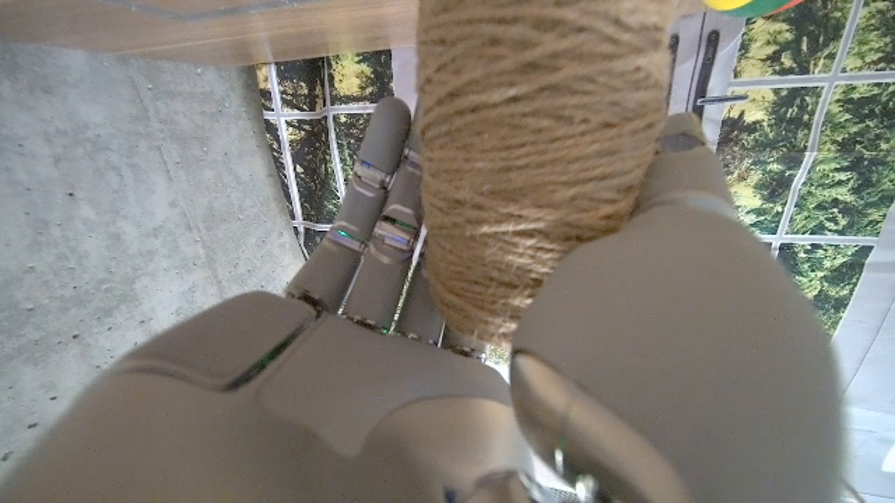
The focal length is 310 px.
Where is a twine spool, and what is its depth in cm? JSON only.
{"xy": [541, 81], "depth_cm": 6.1}
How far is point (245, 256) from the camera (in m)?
0.624
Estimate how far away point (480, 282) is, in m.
0.079
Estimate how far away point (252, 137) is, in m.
0.615
